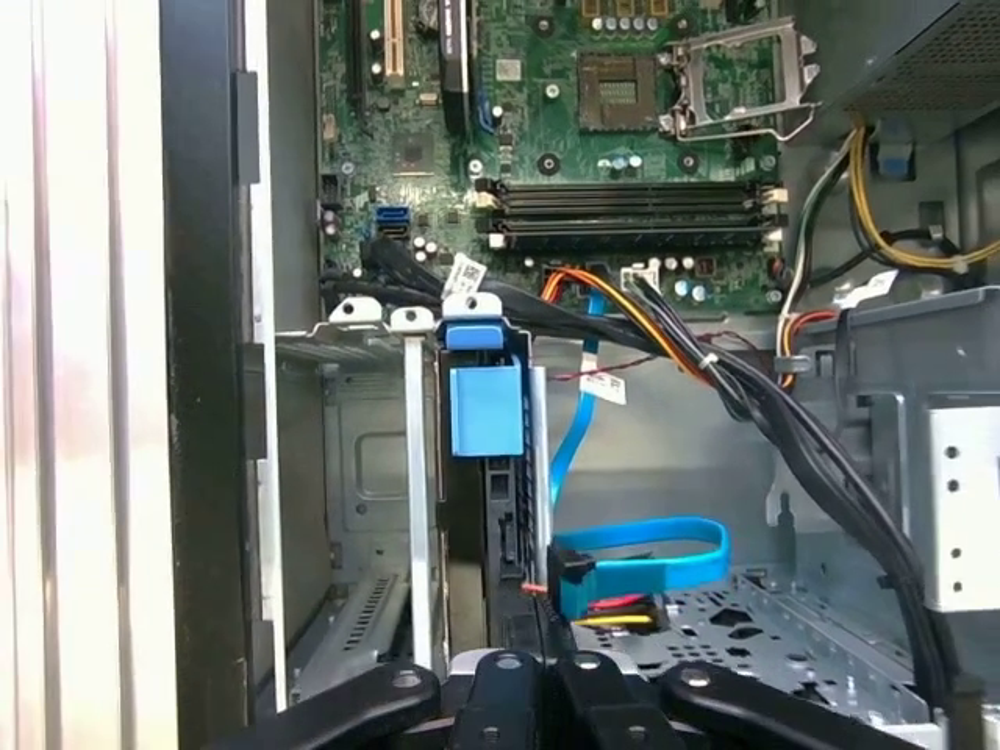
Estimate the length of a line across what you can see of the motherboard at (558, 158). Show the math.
True size ~ 24.2 cm
Edge pixels: (321, 158), (778, 158)
Apparent size = 778 - 321 = 457 px
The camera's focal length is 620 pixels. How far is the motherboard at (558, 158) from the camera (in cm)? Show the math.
Depth = focal length * true size / apparent size = 620 * 24.2 / 457 = 32.8 cm
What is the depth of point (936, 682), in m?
0.192
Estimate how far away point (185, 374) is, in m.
0.163
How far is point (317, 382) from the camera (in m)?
0.316
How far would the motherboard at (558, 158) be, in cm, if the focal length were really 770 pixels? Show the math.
Depth = focal length * true size / apparent size = 770 * 24.2 / 457 = 40.8 cm
